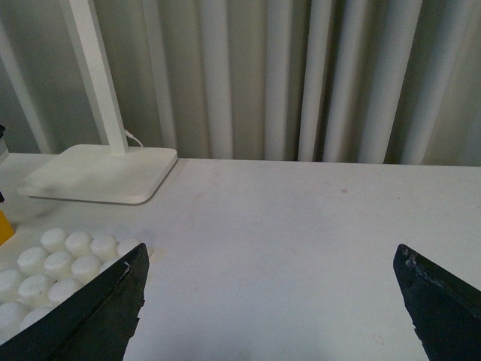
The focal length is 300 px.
How far is it, along the gripper's heading, from the fingertips to the yellow block at 7,231? Tell me briefly.
20.7 cm or so.

How far do the fingertips need to slide left or right to match up with the yellow block at 7,231? Tell me briefly.
29.3 cm to the left, more or less.

